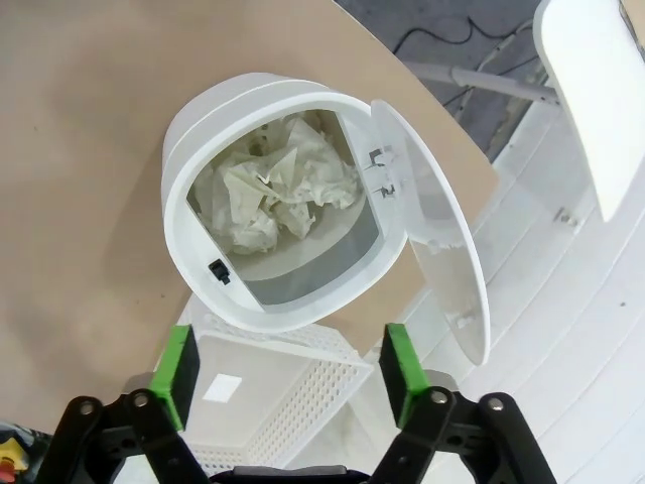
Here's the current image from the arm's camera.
Looking at this photo, is point x=303, y=142 or point x=321, y=424 farther from where the picture was taken?
=> point x=321, y=424
How far from the camera would you say point x=135, y=317 is? Report lengths in cm. Digits only.
=> 32.5
distance from camera to point x=394, y=443? Report lengths in cm. Digits only.
=> 8.1
Say which is more distant from the camera: point x=497, y=94 or point x=420, y=283.
=> point x=497, y=94
So how far away from us is point x=195, y=243 in this picture? Report lengths in cm. Digits only.
=> 17.6
